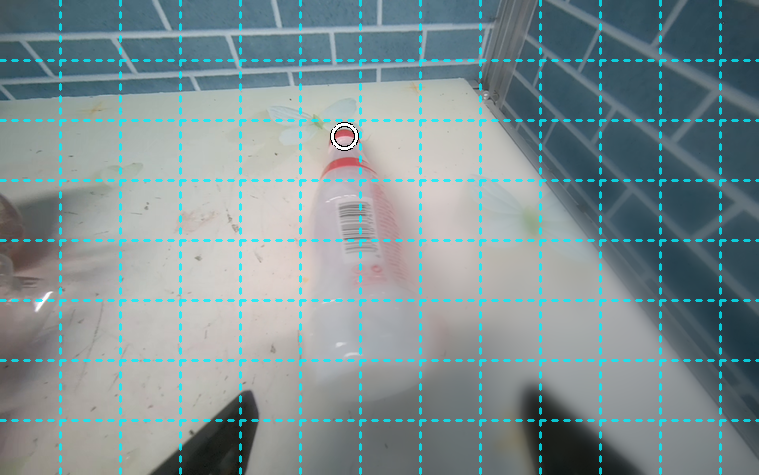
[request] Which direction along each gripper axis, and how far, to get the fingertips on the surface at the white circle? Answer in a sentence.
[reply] In the end effector's own frame, reaching the surface at the white circle takes a move of 3.2 centimetres to the left, 6.4 centimetres up and 18.8 centimetres forward.
